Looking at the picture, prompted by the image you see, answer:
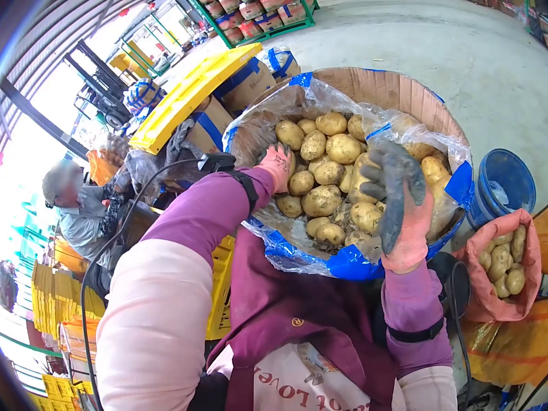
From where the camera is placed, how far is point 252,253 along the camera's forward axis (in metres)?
0.46

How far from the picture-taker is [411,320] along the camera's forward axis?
19.2cm

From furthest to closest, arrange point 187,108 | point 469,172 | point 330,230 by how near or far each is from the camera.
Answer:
point 187,108, point 330,230, point 469,172

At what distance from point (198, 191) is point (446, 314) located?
1.387 feet

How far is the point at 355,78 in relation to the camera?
1.215ft

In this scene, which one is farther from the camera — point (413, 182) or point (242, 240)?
point (242, 240)

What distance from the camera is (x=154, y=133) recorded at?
1.965 ft

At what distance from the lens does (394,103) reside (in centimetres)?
37.3

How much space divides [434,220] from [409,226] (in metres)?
0.08

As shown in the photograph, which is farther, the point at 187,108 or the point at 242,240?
the point at 187,108

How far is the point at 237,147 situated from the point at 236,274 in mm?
290

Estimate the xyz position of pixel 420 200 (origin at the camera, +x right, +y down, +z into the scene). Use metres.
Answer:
(0.163, -0.007, 0.195)

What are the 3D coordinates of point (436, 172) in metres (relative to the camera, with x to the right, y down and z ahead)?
(0.288, -0.060, 0.291)

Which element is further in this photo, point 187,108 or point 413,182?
point 187,108

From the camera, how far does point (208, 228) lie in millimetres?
251

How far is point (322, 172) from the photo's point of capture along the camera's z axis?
0.49 m

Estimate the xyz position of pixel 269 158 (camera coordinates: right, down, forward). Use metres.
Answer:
(-0.010, -0.106, 0.477)

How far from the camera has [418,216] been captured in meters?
0.19

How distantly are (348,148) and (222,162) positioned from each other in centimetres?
28.7

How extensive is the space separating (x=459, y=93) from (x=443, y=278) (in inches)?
51.12

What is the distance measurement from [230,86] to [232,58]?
0.13 metres

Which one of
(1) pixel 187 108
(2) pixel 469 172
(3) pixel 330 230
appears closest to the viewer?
(2) pixel 469 172

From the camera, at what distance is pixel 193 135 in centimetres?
60.6
